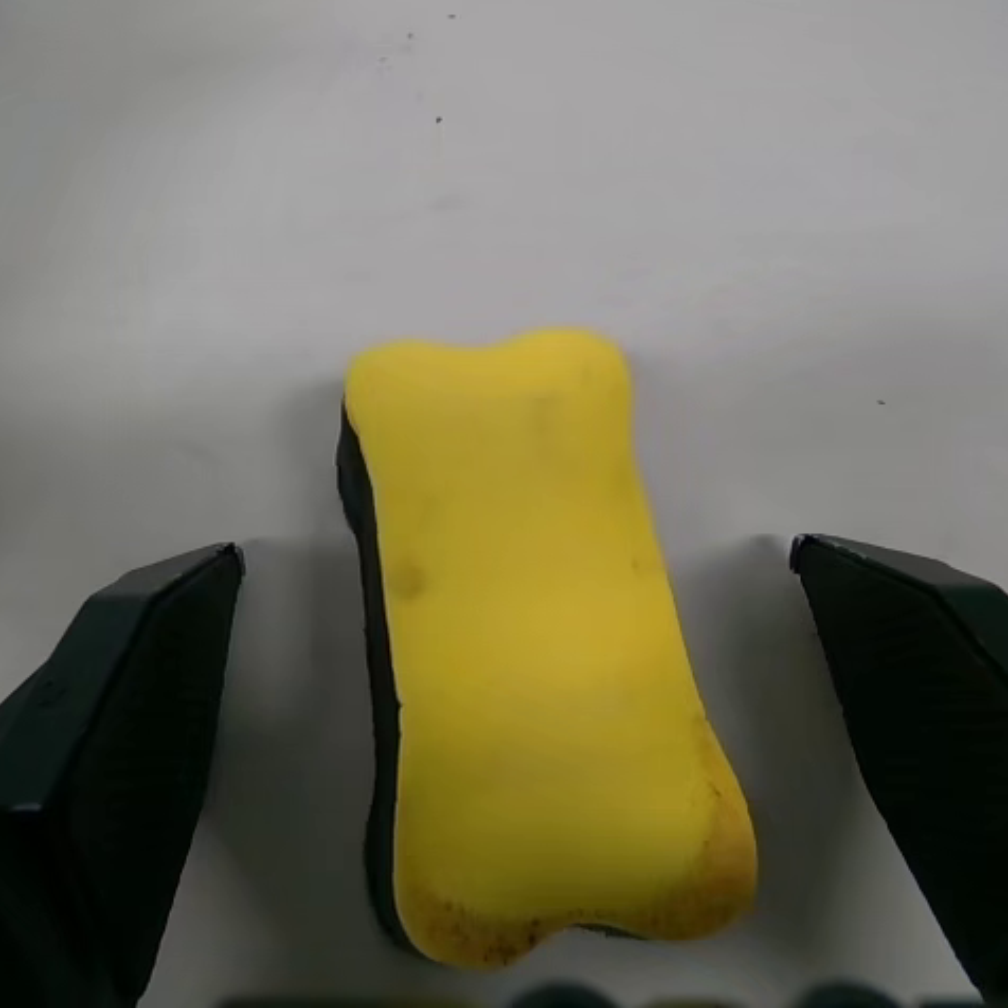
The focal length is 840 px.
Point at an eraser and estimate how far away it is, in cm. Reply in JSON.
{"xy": [530, 630], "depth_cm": 8.6}
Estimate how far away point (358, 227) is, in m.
0.136
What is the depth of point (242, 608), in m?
0.105
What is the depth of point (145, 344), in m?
0.122
